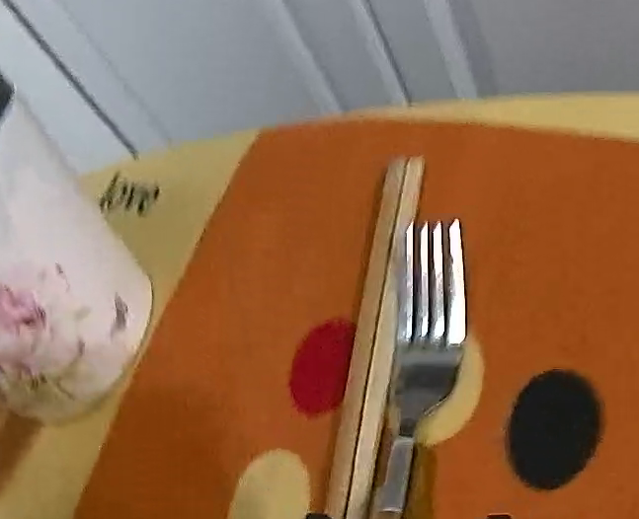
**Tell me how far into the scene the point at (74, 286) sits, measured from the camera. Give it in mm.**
221 mm.

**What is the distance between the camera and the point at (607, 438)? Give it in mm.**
148 mm.

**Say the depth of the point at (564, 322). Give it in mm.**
176 mm.

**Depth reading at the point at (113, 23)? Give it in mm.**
676 mm.

